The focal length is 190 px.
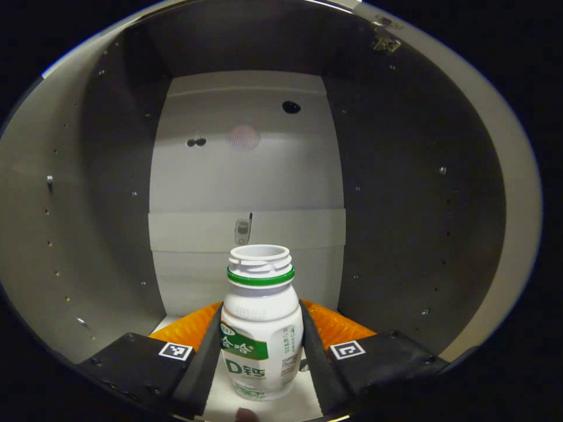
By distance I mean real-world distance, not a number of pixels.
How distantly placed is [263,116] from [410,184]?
0.894 ft

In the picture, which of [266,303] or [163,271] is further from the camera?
[163,271]

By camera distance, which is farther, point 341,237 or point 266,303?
point 341,237

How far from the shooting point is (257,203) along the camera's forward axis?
11.60 inches

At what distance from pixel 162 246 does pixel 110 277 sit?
4.76 inches

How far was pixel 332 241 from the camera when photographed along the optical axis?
31.3 centimetres

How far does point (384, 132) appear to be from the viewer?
0.193m

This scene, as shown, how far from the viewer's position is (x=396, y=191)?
18.9 centimetres

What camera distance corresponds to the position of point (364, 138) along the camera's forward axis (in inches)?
9.46

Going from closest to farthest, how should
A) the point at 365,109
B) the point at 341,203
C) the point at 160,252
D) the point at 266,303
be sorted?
1. the point at 266,303
2. the point at 365,109
3. the point at 160,252
4. the point at 341,203

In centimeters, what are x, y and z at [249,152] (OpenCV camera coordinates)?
(-5.2, -11.1, 29.6)

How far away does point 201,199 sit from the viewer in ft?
0.913

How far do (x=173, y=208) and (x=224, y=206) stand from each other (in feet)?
0.288

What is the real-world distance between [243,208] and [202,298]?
0.195 m

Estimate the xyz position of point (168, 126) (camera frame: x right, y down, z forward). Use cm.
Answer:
(-20.4, -18.1, 26.8)

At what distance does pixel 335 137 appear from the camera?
1.073 feet

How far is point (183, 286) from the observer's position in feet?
0.875

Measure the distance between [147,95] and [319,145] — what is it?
334mm

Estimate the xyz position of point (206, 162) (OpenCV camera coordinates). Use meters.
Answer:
(-0.122, -0.091, 0.281)

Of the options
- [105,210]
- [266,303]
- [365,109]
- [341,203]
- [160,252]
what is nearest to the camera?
[266,303]

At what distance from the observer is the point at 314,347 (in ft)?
0.231

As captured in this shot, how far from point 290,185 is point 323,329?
0.252 meters

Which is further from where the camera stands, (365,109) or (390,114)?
(365,109)
